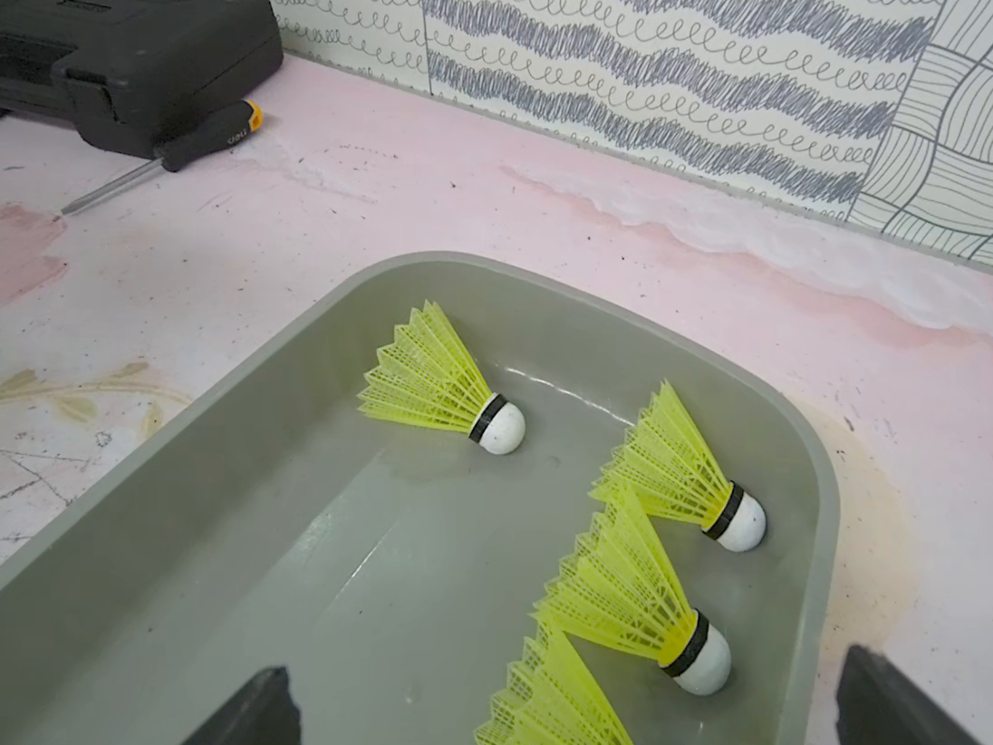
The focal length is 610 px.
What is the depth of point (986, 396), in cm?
37.9
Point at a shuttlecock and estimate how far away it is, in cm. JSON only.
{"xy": [666, 463], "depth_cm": 27.3}
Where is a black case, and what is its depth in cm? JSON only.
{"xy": [122, 52], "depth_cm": 45.6}
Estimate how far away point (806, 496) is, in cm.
26.1
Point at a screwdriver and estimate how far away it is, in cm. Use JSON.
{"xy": [231, 123], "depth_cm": 48.9}
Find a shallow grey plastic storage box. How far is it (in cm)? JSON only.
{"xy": [303, 535], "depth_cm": 28.6}
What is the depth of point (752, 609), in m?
0.268
